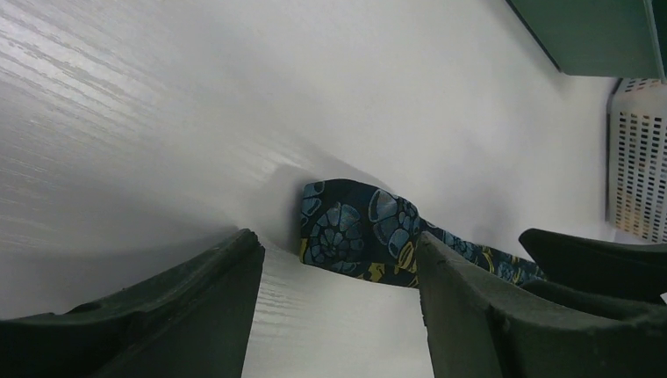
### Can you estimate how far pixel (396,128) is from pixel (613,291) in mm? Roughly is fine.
Roughly 188 mm.

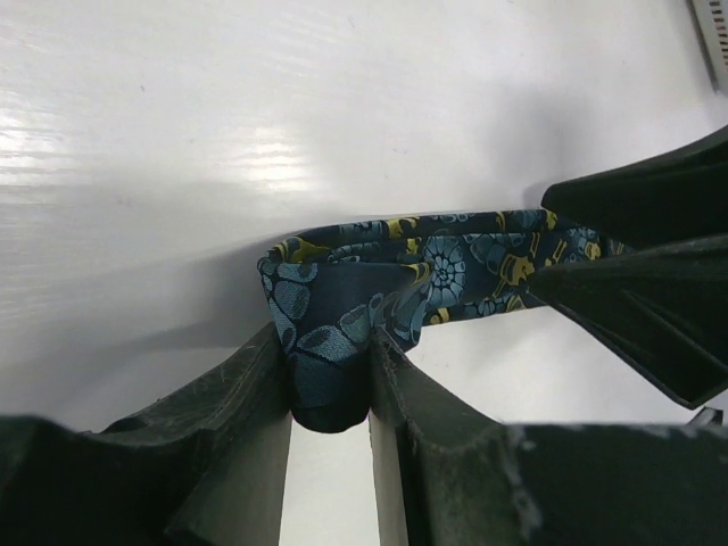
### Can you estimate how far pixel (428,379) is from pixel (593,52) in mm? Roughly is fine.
Roughly 325 mm.

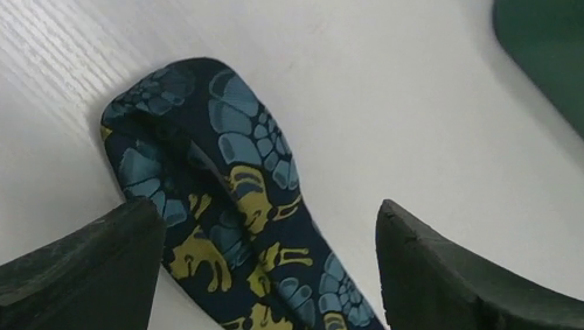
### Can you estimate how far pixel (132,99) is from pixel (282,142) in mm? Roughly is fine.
Roughly 62 mm.

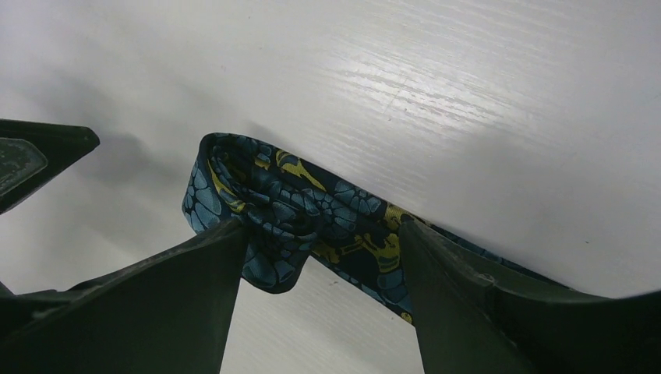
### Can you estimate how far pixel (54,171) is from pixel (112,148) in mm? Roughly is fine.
Roughly 47 mm.

